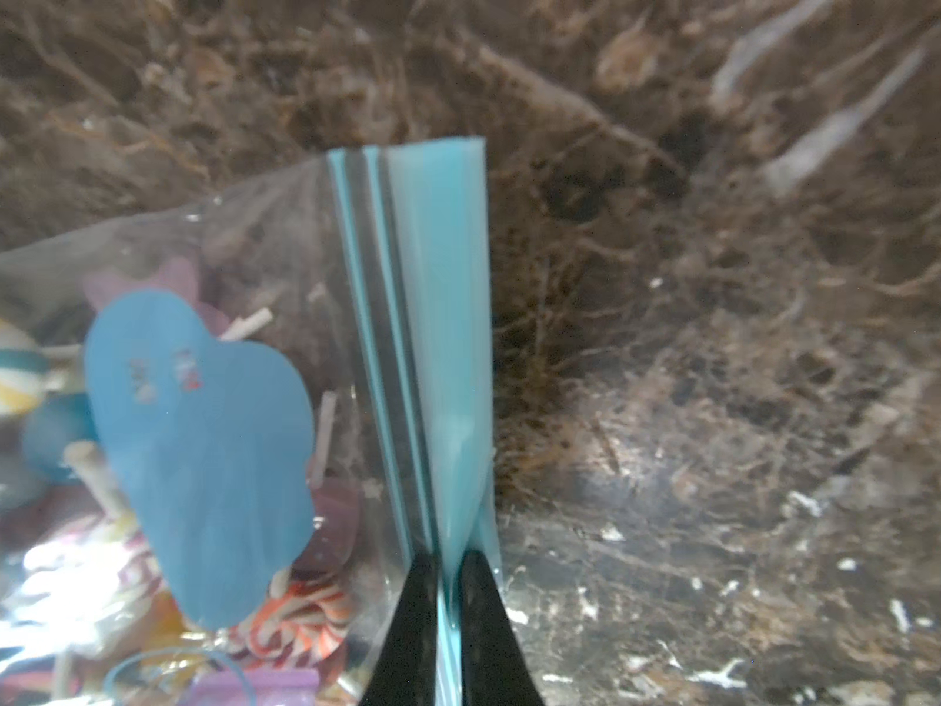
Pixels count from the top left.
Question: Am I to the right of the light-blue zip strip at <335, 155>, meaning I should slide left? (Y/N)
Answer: Y

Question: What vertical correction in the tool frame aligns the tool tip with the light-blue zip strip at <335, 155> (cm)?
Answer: Relative to where the jaws point in the wrist view, the light-blue zip strip at <335, 155> is 8.6 centimeters up.

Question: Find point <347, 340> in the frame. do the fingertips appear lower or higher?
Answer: In the frame, the fingertips appear lower than point <347, 340>.

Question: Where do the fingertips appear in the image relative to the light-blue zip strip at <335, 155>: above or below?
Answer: The fingertips appear below the light-blue zip strip at <335, 155> in the image.

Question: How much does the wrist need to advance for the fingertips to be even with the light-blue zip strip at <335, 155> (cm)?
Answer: Counting only the direction the gripper points, the light-blue zip strip at <335, 155> is ahead of the jaw tips by 1.2 centimeters.

